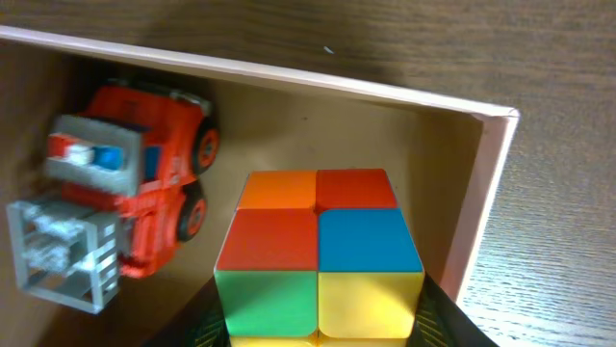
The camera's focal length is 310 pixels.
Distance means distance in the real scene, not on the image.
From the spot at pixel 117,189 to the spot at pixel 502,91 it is 205 millimetres.
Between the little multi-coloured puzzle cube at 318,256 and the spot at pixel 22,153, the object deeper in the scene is the spot at pixel 22,153.
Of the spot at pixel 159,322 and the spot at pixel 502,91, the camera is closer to the spot at pixel 502,91.
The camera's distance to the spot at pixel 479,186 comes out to 92 millimetres.
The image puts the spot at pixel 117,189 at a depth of 132 millimetres.
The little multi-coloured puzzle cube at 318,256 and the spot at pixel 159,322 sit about 205 millimetres from each other.
